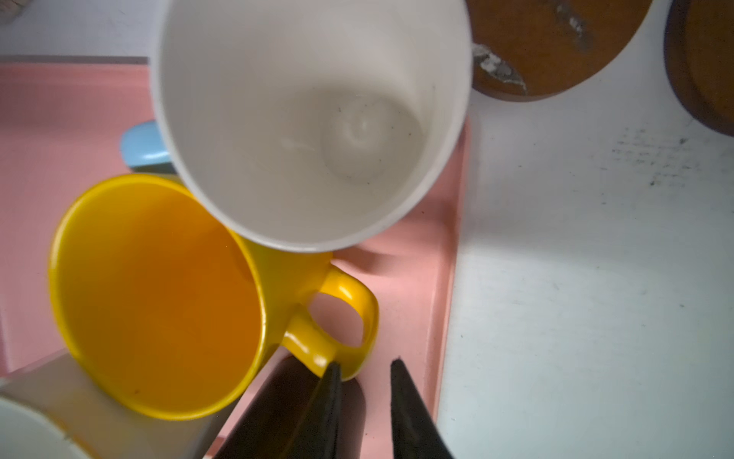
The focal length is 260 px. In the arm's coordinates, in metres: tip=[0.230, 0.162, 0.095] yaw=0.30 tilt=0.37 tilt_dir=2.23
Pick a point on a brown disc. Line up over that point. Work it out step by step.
Brown disc: at (549, 42)
Spot straight below the gripper: (371, 346)
Gap right in the picture ≈ 0.088 m
Gap up in the picture ≈ 0.137 m
Picture right, in the arm's axes = (cos(yaw), sin(yaw)) = (cos(0.30), sin(0.30)) = (0.955, 0.296)
Picture up, in the arm's axes = (-sin(yaw), cos(yaw)) = (-0.296, 0.955)
Move = gap right · picture right + gap up · picture up = 0.088 · (0.955, 0.296) + 0.137 · (-0.296, 0.955) = (0.043, 0.157) m
Goal = tip + move = (0.230, 0.162) + (0.043, 0.157) = (0.273, 0.319) m
Distance to move = √(0.043² + 0.157²) = 0.163 m
Already lined up (within 0.02 m)? 0.163 ≥ 0.02, so no
